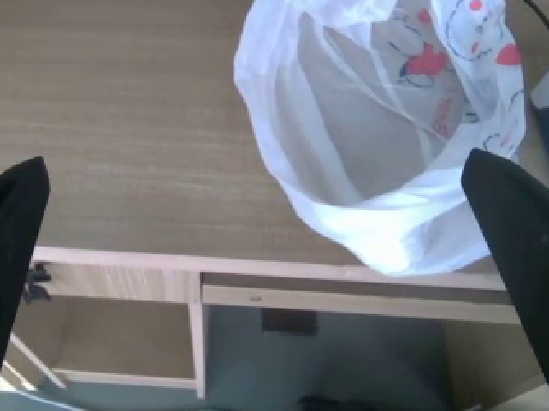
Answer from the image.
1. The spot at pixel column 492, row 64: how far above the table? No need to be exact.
around 66 mm
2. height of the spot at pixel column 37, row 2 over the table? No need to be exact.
around 0 mm
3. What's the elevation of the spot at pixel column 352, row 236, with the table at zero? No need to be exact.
around 54 mm
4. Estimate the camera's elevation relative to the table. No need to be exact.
around 399 mm
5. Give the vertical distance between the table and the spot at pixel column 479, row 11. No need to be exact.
around 67 mm
